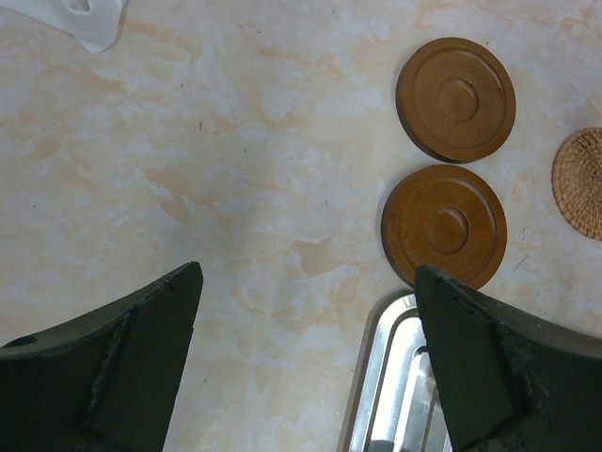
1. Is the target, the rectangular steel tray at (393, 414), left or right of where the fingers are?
right
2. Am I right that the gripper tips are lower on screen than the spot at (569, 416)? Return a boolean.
false
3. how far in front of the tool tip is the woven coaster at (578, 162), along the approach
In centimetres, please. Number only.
18.4
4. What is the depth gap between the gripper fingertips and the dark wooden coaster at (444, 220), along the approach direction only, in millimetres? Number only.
120
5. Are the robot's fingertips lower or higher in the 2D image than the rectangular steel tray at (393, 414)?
higher
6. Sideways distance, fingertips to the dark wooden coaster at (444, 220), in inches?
right 4.5
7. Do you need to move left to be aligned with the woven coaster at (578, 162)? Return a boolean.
false
